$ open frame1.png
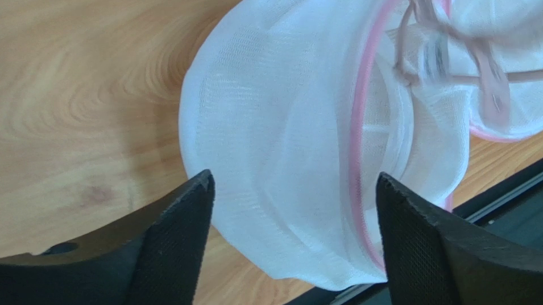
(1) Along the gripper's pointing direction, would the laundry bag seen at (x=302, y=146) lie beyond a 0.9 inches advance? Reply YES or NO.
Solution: YES
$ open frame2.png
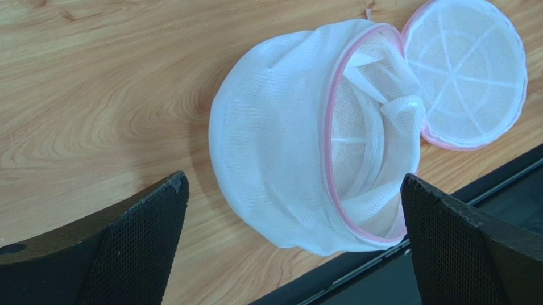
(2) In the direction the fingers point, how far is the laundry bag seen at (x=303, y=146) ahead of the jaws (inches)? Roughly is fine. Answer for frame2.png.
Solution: approx. 3 inches
